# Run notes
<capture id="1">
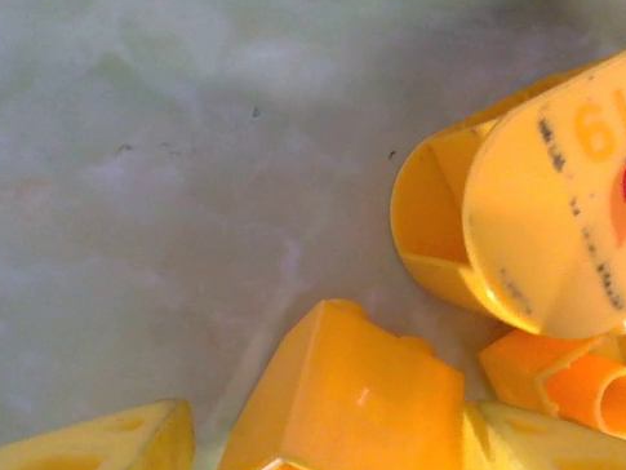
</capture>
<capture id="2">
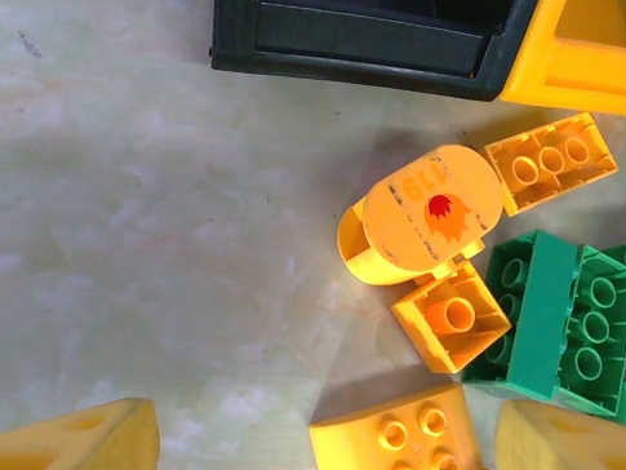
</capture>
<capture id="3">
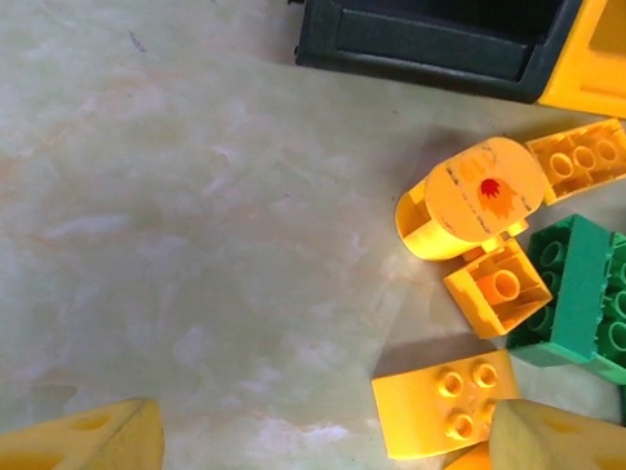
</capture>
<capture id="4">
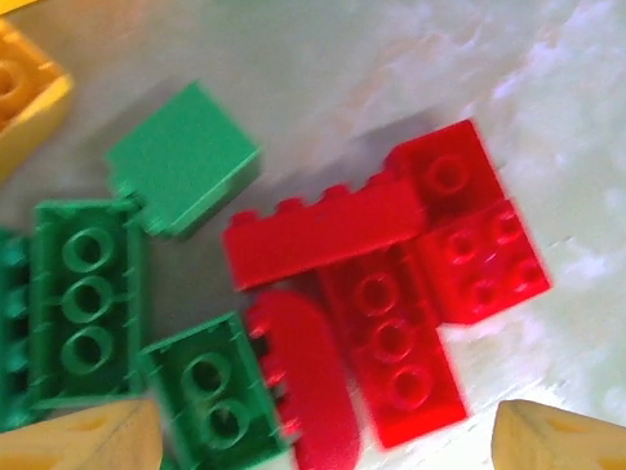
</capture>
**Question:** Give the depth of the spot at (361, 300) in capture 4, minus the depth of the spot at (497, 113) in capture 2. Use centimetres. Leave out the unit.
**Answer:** -8.4

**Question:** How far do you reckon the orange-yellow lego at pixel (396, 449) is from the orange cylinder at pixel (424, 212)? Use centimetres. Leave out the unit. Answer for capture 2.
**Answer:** 8.5

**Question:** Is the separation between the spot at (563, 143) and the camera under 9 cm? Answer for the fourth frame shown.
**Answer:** no

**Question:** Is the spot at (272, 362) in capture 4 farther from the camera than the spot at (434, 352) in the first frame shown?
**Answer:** yes

